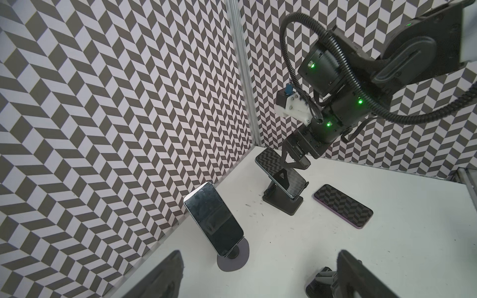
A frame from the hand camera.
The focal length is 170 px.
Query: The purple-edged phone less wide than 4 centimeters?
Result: No.
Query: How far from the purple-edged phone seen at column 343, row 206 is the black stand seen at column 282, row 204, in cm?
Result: I'd say 16.7 centimeters.
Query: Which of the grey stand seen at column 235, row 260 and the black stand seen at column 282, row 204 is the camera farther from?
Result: The black stand sits farther back.
